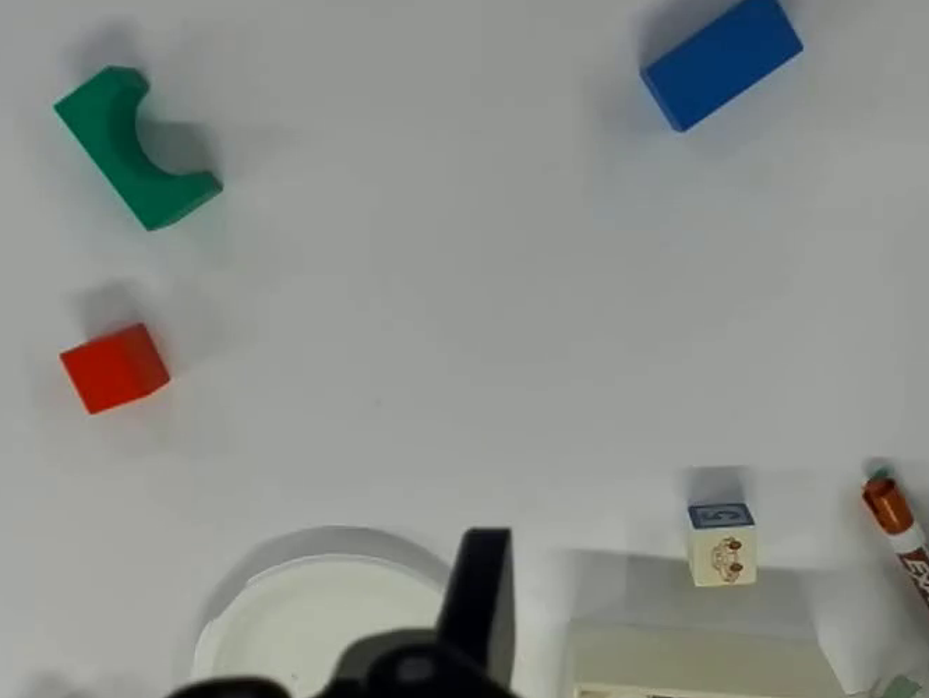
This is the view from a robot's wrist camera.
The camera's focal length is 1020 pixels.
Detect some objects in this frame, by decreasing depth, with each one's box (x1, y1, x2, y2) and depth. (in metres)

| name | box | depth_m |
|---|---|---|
| wooden letter block | [688, 503, 757, 586] | 0.486 |
| red cube | [61, 324, 169, 415] | 0.455 |
| green arch block | [54, 66, 222, 230] | 0.421 |

